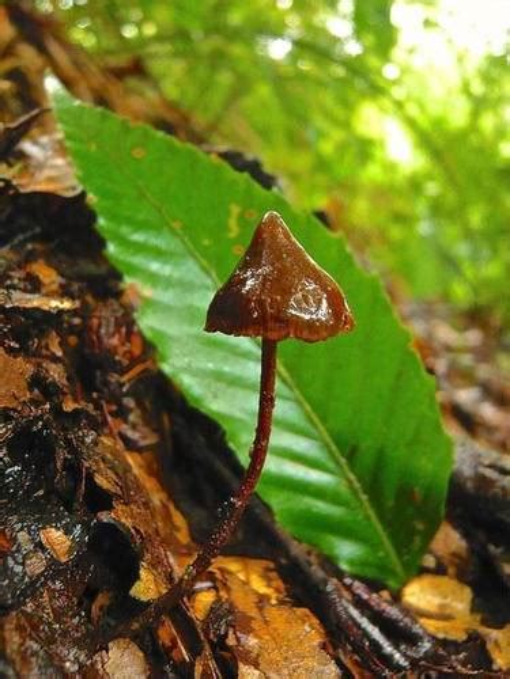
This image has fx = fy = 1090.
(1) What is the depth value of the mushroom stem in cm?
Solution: 14.5 centimetres
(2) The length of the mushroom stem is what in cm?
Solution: 4.3 centimetres
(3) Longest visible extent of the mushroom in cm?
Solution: 5.5 centimetres
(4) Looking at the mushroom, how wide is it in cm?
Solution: 1.8 centimetres
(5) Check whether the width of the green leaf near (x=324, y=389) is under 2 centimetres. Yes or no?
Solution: no
